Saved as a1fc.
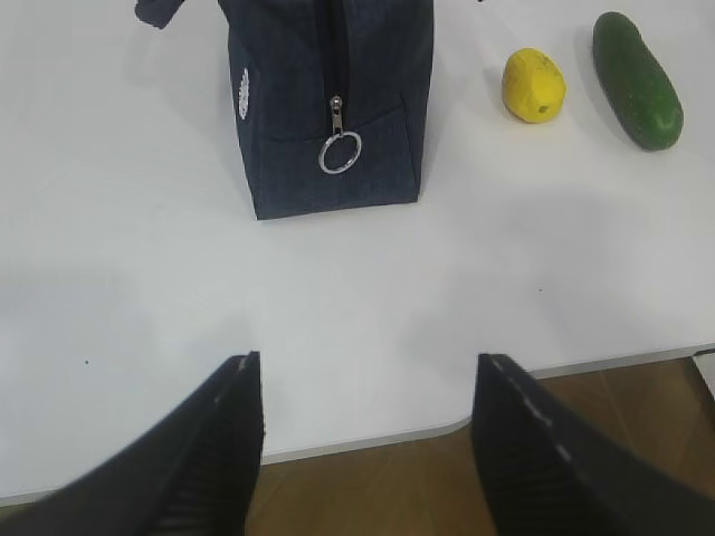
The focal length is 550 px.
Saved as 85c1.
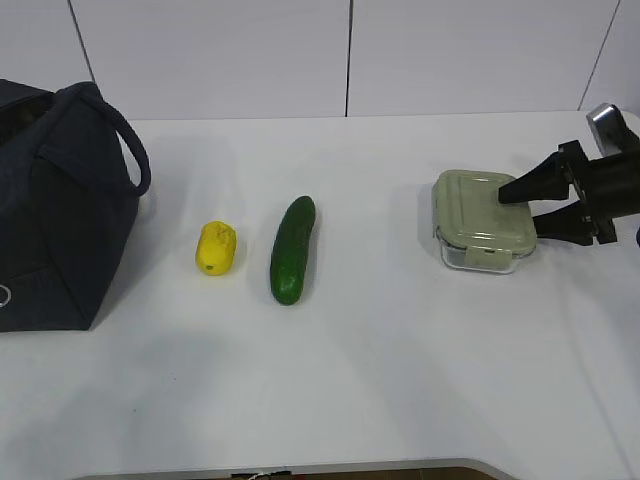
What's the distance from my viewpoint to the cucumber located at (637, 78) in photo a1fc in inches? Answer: About 18.7 inches
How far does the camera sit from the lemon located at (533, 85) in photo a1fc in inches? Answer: About 18.3 inches
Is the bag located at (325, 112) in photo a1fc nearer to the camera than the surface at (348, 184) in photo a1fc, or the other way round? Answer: The bag located at (325, 112) in photo a1fc
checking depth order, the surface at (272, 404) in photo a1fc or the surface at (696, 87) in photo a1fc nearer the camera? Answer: The surface at (272, 404) in photo a1fc
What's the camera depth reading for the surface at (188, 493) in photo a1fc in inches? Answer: About 2.9 inches
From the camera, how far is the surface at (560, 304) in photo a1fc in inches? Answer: About 15.3 inches
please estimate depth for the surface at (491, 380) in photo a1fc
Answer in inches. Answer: About 4.1 inches
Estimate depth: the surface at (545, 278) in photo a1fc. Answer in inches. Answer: About 15.8 inches
